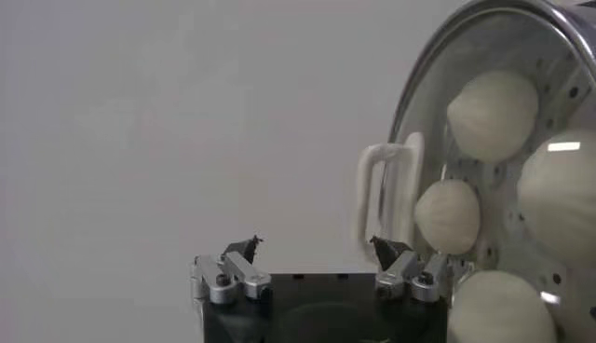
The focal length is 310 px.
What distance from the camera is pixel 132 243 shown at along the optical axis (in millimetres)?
506

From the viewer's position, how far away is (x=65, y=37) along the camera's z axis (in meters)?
0.518

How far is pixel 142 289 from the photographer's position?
50.0 centimetres

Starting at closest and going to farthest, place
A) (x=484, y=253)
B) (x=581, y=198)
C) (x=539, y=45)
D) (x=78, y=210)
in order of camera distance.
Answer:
(x=581, y=198) < (x=539, y=45) < (x=484, y=253) < (x=78, y=210)

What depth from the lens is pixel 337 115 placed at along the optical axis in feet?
1.763

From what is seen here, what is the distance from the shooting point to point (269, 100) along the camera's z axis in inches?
20.95

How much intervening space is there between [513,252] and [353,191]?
294 mm

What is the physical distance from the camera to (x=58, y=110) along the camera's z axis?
513mm

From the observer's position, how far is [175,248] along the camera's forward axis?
0.508 metres

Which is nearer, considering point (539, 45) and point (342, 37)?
point (539, 45)

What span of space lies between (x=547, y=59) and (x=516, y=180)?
3.84 inches

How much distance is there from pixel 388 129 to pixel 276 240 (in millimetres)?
276

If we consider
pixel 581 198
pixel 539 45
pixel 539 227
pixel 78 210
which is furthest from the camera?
pixel 78 210

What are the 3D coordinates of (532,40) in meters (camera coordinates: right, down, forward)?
(0.166, -0.094, 0.217)

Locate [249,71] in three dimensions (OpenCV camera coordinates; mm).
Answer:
(-88, -176, 532)

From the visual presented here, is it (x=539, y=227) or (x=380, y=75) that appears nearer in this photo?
(x=539, y=227)

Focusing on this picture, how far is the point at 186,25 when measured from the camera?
53.0 cm

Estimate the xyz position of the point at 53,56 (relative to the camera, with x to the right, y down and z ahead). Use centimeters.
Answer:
(-41.8, -19.8, 51.5)

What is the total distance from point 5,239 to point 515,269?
0.710 m

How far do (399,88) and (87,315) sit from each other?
653 millimetres

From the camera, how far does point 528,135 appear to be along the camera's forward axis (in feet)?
0.815

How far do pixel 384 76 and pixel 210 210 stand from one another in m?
0.380
